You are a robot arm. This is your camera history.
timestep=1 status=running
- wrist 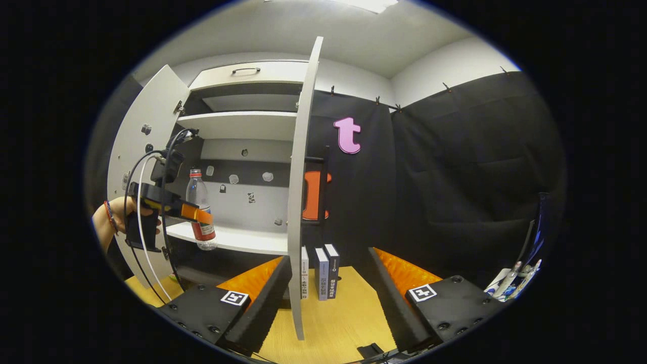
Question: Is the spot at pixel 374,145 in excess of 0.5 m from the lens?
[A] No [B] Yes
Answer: B

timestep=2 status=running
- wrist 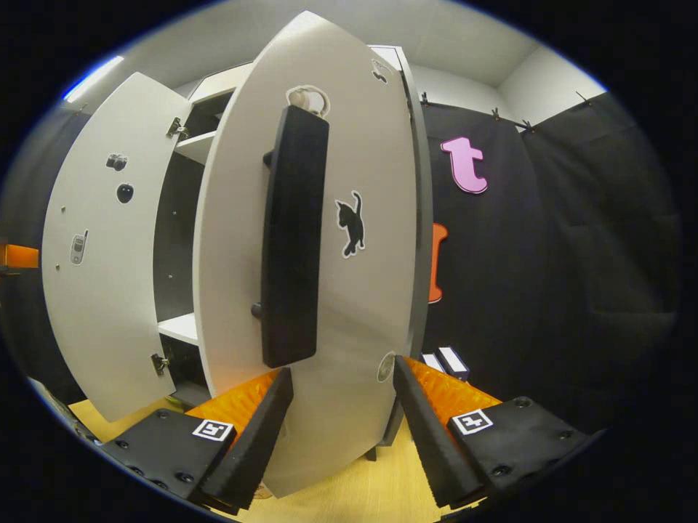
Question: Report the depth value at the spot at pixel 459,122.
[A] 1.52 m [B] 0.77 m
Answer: B

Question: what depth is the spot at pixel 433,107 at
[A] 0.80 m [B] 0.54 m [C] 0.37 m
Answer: A

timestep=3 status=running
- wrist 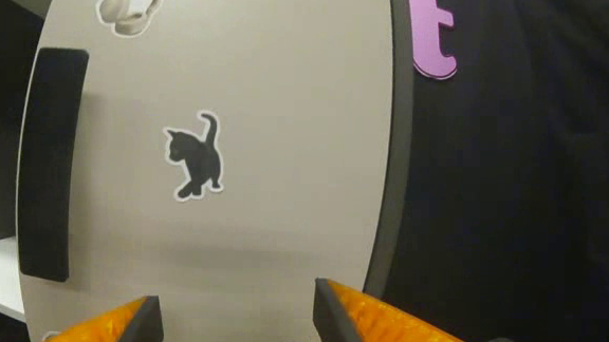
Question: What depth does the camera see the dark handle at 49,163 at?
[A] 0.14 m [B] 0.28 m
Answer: A

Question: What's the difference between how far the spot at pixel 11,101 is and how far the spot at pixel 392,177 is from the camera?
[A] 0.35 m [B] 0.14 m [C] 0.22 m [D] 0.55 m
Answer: B

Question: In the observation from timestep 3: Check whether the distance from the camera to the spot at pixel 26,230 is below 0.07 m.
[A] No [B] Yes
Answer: A

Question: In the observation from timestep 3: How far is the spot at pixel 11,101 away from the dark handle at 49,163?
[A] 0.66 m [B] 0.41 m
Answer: B

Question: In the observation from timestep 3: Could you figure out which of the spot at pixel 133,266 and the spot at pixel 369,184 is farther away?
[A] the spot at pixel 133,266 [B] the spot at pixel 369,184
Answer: B

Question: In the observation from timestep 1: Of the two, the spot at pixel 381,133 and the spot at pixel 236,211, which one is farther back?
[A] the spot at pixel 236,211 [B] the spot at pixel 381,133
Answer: B

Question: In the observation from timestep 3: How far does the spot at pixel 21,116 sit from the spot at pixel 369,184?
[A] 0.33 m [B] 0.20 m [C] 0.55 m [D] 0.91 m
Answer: C

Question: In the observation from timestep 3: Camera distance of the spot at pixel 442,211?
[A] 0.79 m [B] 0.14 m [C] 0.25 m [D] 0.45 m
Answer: A

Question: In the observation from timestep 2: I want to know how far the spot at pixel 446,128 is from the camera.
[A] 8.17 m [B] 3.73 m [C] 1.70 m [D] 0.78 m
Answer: D

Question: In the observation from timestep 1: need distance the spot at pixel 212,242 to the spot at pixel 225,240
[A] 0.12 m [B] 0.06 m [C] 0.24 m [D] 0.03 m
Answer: A

